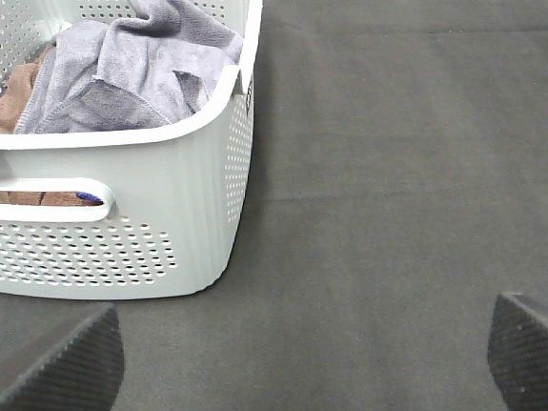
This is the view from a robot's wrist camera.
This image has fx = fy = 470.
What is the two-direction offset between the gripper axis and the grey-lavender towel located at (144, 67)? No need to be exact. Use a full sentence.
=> Aiming the tool tip at the grey-lavender towel located at (144, 67) without moving forward requires 158 mm left and 35 mm up.
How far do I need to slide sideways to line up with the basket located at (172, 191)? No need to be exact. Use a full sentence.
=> The TCP must translate sideways to align with the basket located at (172, 191), by 77 mm left.
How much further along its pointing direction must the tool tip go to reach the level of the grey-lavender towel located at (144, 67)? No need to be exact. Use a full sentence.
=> The remaining forward travel before the fingers are even with the grey-lavender towel located at (144, 67) is 411 mm.
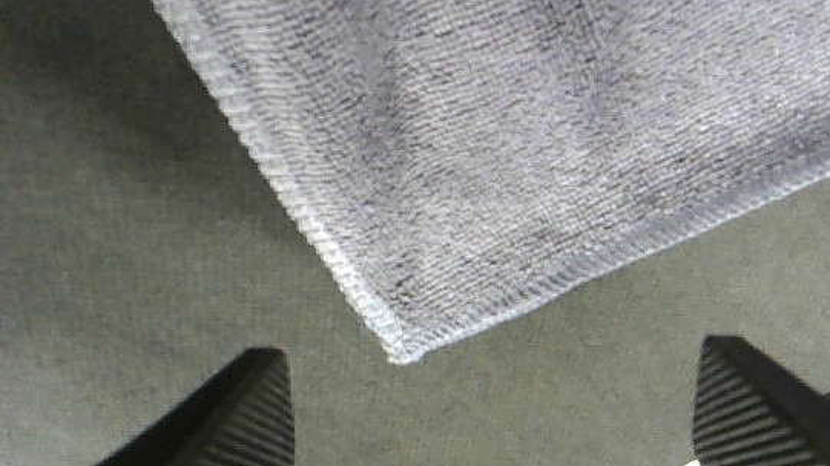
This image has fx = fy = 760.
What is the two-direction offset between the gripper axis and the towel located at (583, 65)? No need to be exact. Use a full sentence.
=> Aiming the tool tip at the towel located at (583, 65) without moving forward requires 17 mm right and 47 mm up.
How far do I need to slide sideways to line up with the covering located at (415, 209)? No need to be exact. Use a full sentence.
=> The TCP must translate sideways to align with the covering located at (415, 209), by 14 mm left.
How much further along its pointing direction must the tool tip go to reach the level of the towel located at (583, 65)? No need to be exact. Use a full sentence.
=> The remaining forward travel before the fingers are even with the towel located at (583, 65) is 30 mm.
